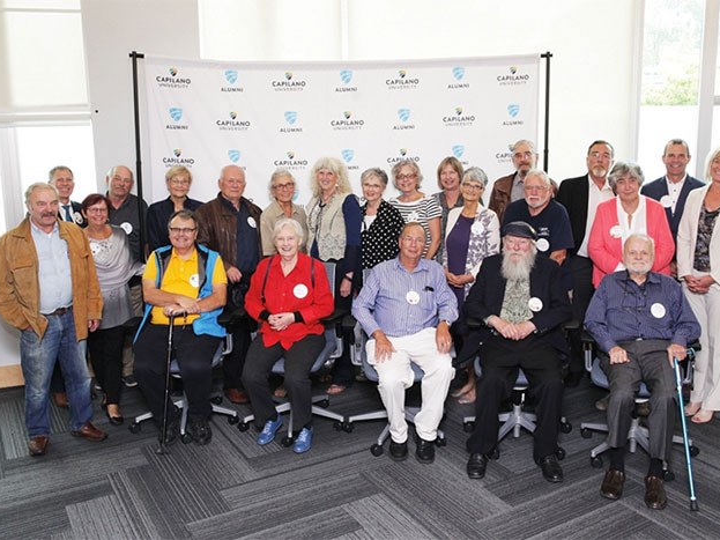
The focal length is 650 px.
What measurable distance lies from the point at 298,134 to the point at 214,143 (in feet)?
2.11

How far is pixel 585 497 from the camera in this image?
305 cm

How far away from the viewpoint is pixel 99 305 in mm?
3761

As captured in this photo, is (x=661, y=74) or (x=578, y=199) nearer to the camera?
(x=578, y=199)

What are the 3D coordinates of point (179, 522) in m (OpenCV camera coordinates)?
(-0.80, 1.12, 2.92)

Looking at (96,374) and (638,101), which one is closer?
(96,374)

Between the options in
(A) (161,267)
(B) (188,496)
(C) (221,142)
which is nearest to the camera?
(B) (188,496)

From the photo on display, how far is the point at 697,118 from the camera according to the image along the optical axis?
5306 mm

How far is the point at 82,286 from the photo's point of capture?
3.63 metres

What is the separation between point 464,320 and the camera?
3.88 meters

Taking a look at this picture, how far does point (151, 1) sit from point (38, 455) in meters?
3.33

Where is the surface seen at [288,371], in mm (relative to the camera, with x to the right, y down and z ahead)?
(-395, 561, 3596)

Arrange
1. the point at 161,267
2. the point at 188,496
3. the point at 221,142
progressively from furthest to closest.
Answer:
the point at 221,142
the point at 161,267
the point at 188,496

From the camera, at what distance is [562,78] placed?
5.55m

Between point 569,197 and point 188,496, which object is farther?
point 569,197

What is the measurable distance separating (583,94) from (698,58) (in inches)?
36.6

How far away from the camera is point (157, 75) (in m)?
4.82

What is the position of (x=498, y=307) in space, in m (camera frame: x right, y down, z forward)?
(0.77, 0.20, 3.58)

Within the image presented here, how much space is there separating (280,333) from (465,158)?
2.24m

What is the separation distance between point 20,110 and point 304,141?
6.91ft

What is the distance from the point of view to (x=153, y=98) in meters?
4.84

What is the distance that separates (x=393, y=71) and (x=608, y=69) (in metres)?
1.91

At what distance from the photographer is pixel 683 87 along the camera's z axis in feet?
17.5
